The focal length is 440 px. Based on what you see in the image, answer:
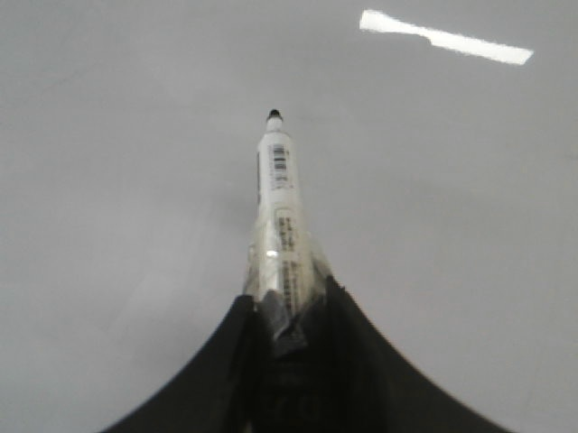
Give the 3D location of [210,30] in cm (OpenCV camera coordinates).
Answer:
(-4.0, -9.4, 23.9)

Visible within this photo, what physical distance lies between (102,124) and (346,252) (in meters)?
0.164

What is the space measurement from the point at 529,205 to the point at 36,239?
11.94 inches

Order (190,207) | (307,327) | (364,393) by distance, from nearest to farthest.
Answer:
(364,393) < (307,327) < (190,207)

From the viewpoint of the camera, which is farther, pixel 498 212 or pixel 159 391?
pixel 498 212

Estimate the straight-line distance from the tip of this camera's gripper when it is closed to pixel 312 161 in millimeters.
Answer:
145

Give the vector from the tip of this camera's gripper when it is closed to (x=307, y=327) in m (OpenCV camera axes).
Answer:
(0.002, -0.006, -0.021)

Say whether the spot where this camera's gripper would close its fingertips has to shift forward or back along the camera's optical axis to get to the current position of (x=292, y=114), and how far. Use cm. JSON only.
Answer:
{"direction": "forward", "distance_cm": 12.7}

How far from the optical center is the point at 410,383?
73 millimetres

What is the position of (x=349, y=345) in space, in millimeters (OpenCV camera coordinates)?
(12, 27, 86)

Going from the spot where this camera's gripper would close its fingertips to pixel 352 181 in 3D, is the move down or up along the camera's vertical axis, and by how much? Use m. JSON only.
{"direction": "up", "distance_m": 0.046}

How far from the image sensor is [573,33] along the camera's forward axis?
0.676ft

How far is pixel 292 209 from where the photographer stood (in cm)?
12.3

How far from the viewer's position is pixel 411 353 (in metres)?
0.269

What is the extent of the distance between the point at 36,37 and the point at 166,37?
81 mm

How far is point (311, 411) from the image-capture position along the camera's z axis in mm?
71

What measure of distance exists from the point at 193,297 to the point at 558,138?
0.227 metres

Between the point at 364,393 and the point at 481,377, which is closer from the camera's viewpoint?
the point at 364,393

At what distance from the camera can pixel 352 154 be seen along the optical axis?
0.243 meters

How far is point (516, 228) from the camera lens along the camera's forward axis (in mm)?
237

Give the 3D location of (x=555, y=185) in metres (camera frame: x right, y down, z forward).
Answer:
(0.136, -0.011, 0.227)

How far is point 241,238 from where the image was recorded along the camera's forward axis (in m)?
0.272

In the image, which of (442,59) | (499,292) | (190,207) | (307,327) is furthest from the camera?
(190,207)

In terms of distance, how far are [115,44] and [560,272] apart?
27.3 centimetres

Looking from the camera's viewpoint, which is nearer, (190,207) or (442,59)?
(442,59)

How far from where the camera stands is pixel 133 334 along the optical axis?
311 mm

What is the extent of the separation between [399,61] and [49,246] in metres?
0.251
